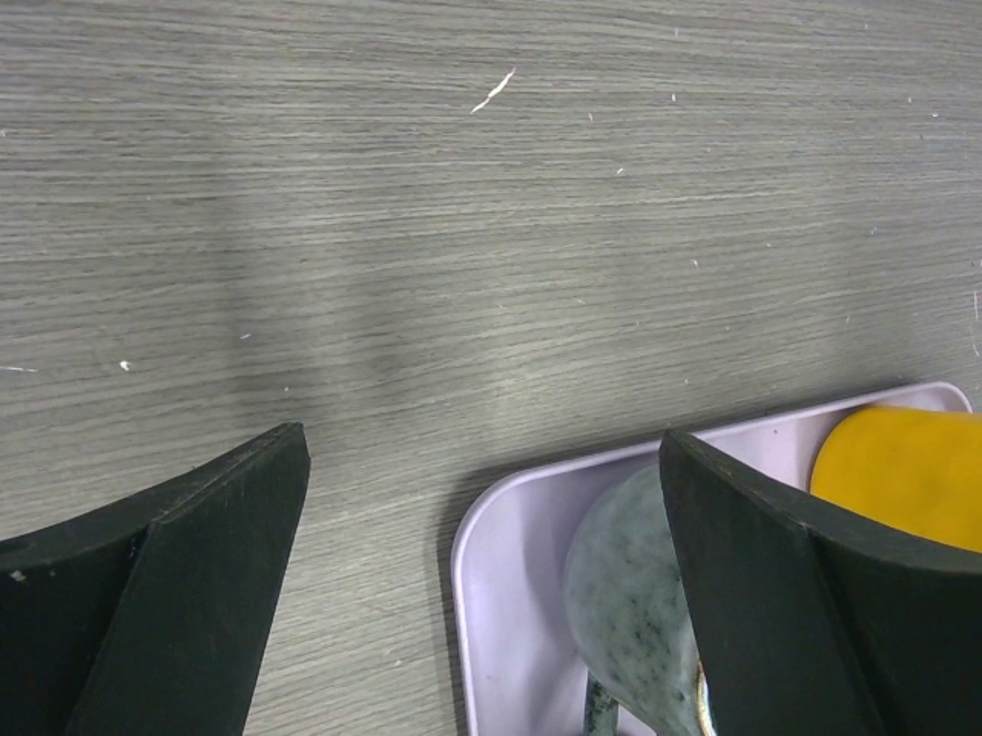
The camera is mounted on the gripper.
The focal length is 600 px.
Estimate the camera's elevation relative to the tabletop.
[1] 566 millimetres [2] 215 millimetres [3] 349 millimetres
2
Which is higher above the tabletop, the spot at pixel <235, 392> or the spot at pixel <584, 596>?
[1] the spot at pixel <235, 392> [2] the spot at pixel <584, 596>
2
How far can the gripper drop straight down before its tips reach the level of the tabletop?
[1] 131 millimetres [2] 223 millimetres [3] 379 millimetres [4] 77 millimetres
4
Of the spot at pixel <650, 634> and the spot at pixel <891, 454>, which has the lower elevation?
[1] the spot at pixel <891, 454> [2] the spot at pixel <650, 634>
1
